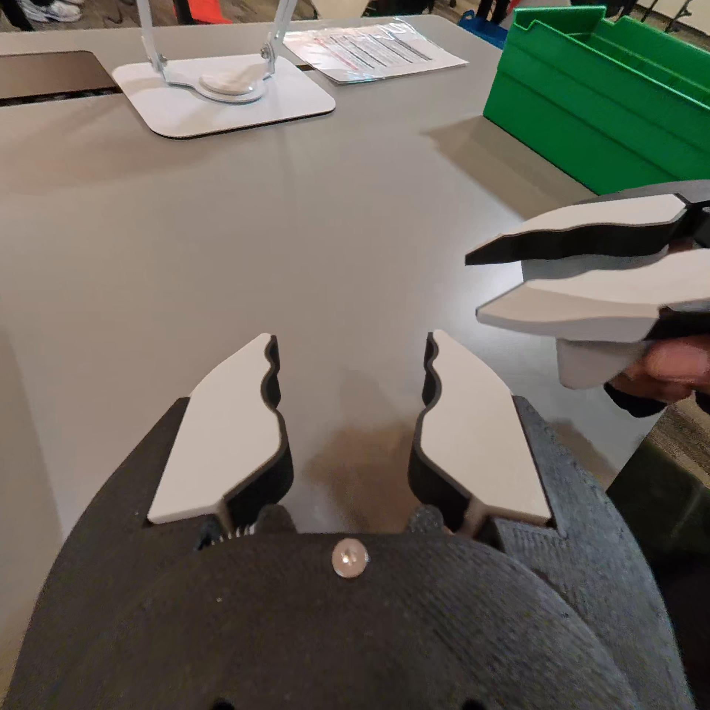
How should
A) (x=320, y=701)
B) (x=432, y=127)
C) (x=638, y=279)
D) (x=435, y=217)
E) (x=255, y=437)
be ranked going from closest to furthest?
(x=320, y=701) < (x=255, y=437) < (x=638, y=279) < (x=435, y=217) < (x=432, y=127)

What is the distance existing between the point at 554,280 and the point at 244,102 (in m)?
0.417

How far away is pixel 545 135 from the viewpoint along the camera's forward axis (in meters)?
0.383

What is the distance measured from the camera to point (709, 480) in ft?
3.230

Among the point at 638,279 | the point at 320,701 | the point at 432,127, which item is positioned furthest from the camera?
the point at 432,127

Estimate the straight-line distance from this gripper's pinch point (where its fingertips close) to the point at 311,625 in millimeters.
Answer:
113

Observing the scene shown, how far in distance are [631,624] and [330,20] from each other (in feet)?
2.693

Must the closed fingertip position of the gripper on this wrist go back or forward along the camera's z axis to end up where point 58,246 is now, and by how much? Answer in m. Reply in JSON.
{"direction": "forward", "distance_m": 0.080}

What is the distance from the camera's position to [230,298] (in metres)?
0.223

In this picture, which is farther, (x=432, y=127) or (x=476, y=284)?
(x=432, y=127)

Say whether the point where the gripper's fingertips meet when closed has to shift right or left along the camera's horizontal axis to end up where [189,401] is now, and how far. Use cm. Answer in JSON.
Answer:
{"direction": "left", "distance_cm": 4.7}

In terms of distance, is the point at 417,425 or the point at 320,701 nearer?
the point at 320,701

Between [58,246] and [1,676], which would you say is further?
[58,246]

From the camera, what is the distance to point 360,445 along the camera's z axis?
0.604 feet

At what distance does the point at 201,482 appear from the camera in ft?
0.216

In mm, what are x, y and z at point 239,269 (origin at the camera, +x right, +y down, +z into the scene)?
(-93, -68, 238)

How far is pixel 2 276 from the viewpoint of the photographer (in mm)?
206

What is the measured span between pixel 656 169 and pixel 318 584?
18.91 inches

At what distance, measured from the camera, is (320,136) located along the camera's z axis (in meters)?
0.350

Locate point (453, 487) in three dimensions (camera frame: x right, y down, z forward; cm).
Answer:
(2.2, 2.9, 6.5)

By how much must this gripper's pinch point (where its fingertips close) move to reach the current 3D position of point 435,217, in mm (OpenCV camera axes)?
(84, -132, 162)

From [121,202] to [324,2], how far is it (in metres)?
2.732

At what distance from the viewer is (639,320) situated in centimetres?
10.2

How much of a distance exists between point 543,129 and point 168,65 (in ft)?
1.569

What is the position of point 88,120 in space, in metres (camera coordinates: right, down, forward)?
(-0.270, -0.238, 0.303)

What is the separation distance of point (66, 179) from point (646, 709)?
1.356 feet

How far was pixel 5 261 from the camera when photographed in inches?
8.31
